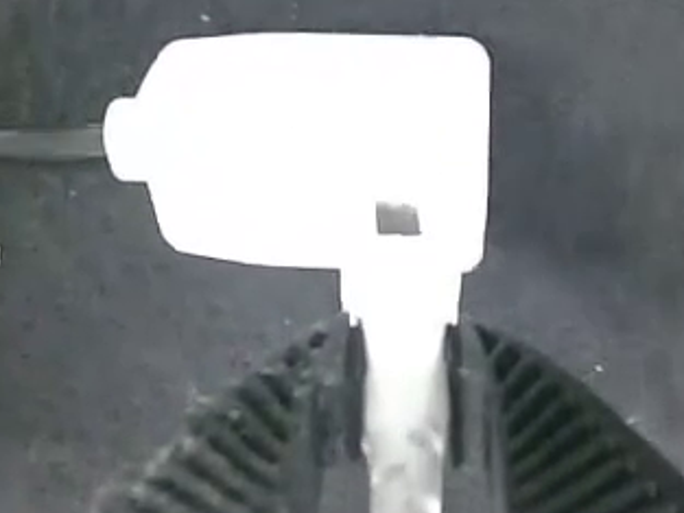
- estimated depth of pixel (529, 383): 116 millimetres.
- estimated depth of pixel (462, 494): 185 millimetres.
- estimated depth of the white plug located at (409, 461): 131 millimetres.
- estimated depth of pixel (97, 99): 153 millimetres.
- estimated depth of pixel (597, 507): 95 millimetres.
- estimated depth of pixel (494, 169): 146 millimetres.
